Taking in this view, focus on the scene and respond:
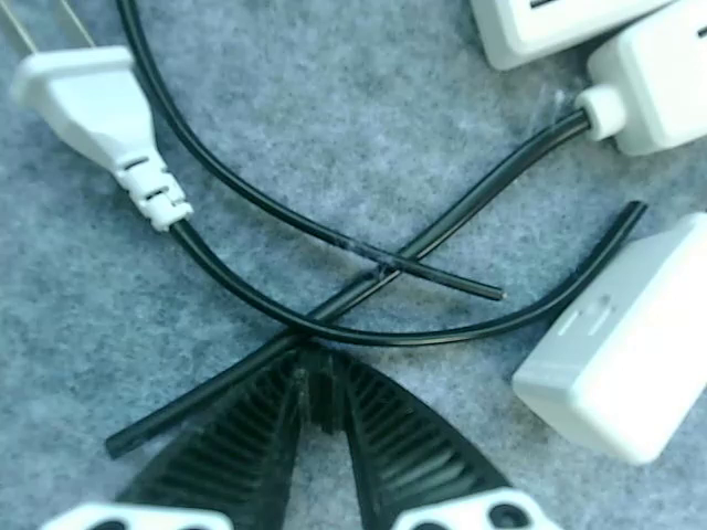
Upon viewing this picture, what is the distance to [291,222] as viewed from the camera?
0.11 m

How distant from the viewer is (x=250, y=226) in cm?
11.6

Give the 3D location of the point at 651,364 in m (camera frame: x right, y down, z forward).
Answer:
(0.051, 0.018, 0.090)

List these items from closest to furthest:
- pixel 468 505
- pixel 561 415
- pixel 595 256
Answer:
pixel 468 505 < pixel 561 415 < pixel 595 256

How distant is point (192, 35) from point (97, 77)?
2.6cm

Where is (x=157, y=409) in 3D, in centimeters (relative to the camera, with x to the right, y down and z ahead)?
(-4.7, 3.3, 11.3)

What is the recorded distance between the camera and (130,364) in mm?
113

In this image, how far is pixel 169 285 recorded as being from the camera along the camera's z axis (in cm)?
11.4

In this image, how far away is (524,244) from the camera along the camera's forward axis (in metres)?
0.12

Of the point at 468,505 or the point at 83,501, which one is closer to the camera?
the point at 468,505

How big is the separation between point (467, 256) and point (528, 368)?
0.094 ft

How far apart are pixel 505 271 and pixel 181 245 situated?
0.07 metres

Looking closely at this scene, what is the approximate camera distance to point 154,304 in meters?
0.11

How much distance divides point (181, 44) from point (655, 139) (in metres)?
0.11

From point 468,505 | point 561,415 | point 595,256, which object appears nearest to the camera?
point 468,505

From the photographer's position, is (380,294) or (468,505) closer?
(468,505)

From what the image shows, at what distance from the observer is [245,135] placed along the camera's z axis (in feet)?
0.38

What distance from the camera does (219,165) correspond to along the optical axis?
11.1 centimetres

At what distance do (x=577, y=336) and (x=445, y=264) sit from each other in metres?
0.03

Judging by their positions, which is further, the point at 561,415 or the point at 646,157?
the point at 646,157

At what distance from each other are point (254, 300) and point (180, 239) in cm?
2.0

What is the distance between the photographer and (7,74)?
0.11 meters

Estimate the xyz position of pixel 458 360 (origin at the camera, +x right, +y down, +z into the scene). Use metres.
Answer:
(0.022, 0.023, 0.118)
